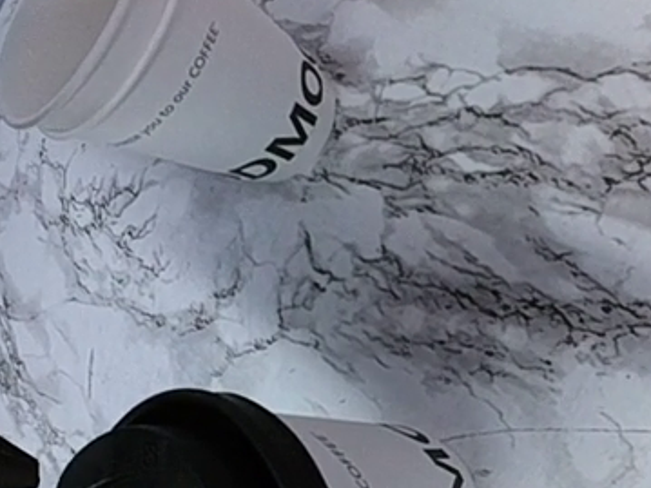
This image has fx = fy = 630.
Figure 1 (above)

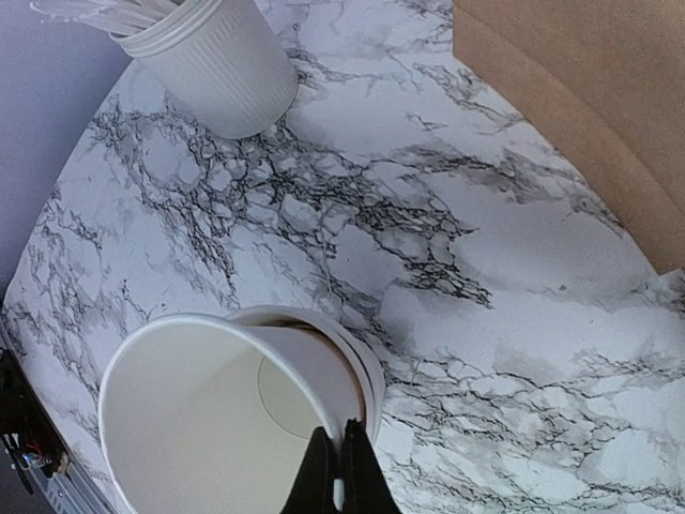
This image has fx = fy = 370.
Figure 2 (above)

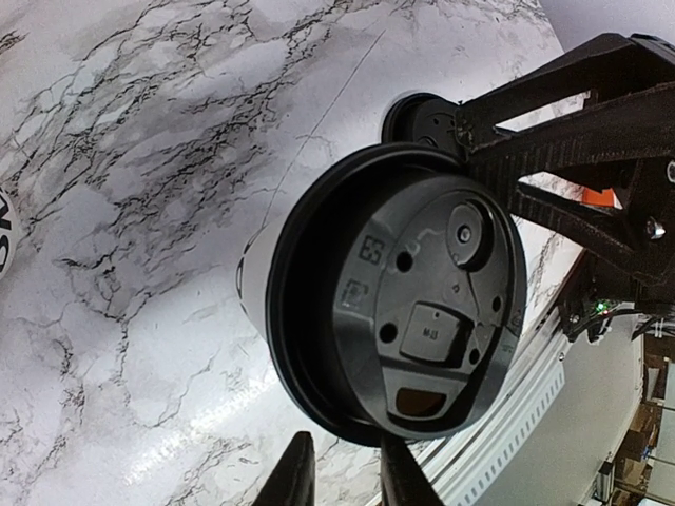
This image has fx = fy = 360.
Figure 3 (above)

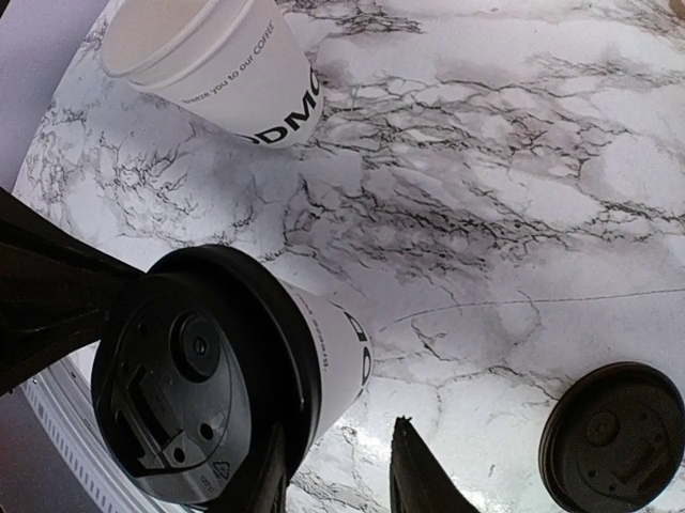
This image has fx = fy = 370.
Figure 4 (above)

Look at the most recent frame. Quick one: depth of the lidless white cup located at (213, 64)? 141 mm
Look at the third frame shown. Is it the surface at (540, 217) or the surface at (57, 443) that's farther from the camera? The surface at (57, 443)
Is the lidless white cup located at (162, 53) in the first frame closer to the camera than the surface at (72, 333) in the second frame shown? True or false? True
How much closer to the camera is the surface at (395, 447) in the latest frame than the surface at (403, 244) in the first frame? 155 mm
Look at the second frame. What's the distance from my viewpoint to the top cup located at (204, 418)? 140 mm
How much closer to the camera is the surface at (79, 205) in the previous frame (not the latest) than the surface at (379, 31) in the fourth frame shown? 89 mm
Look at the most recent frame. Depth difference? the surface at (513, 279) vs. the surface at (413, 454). 104 mm
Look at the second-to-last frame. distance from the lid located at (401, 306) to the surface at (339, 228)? 23 mm
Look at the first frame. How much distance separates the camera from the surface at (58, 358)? 368 mm
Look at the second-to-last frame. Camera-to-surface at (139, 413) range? 157 mm
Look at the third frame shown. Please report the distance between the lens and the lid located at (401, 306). 82 mm
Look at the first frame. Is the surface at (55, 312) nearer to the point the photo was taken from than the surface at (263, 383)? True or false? False
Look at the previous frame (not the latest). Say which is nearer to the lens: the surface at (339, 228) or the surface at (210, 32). The surface at (339, 228)
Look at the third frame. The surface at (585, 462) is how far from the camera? 446 mm
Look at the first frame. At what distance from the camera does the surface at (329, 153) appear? 276 mm
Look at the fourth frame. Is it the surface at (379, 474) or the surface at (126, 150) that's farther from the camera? The surface at (126, 150)
